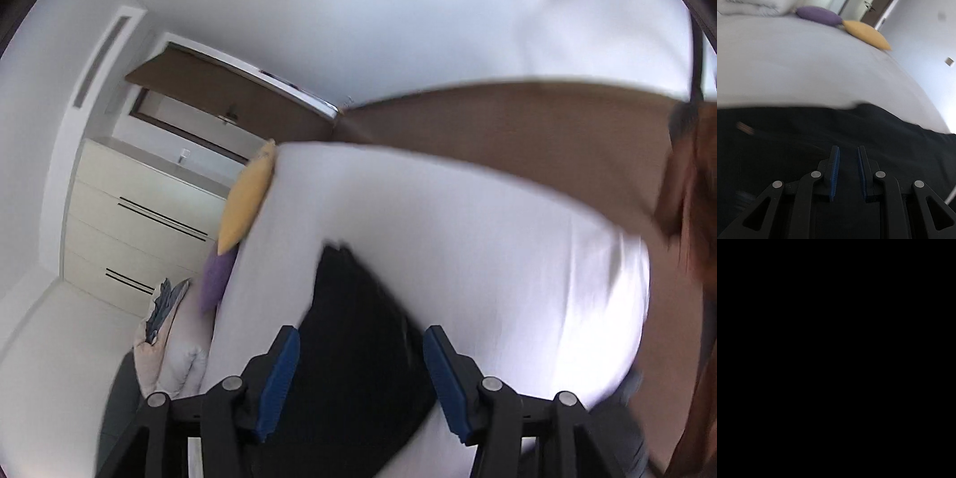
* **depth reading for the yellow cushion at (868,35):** 786 millimetres
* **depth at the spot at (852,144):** 214 millimetres
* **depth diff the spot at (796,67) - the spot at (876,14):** -1551 millimetres
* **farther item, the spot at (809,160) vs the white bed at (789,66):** the white bed at (789,66)
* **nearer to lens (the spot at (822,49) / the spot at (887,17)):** the spot at (822,49)
